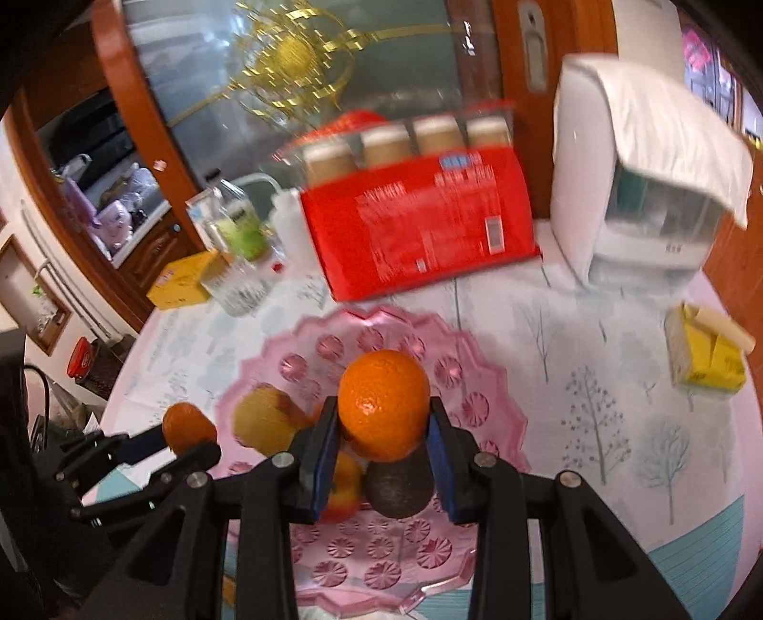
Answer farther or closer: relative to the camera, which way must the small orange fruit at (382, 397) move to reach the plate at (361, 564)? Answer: farther
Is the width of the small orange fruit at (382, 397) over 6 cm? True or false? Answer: false
